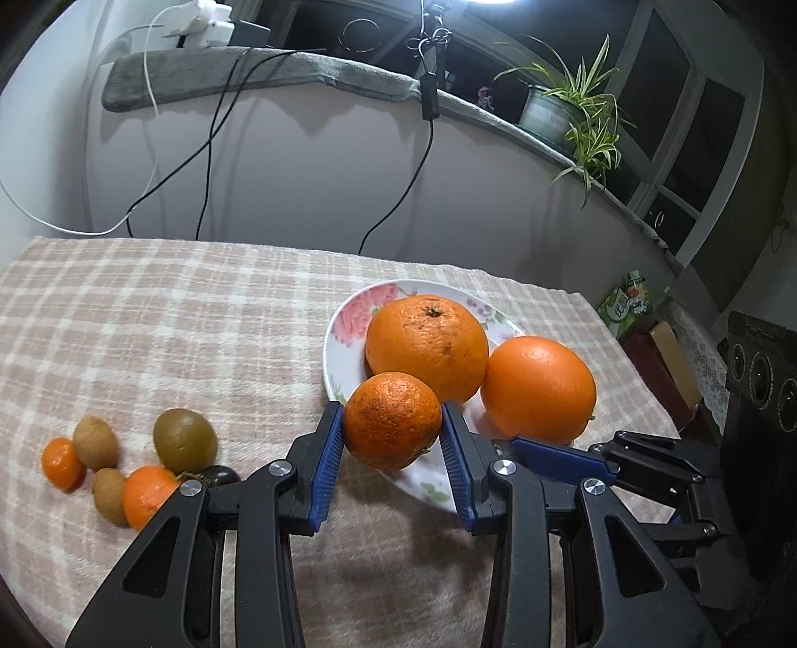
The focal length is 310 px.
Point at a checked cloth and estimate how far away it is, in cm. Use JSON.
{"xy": [175, 309], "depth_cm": 17.7}
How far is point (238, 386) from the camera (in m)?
0.16
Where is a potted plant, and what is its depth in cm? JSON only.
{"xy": [573, 115], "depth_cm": 37.5}
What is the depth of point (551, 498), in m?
0.07
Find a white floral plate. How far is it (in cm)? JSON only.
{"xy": [344, 344], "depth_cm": 17.5}
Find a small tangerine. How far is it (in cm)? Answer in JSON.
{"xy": [392, 421], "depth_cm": 10.0}
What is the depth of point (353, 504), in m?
0.14
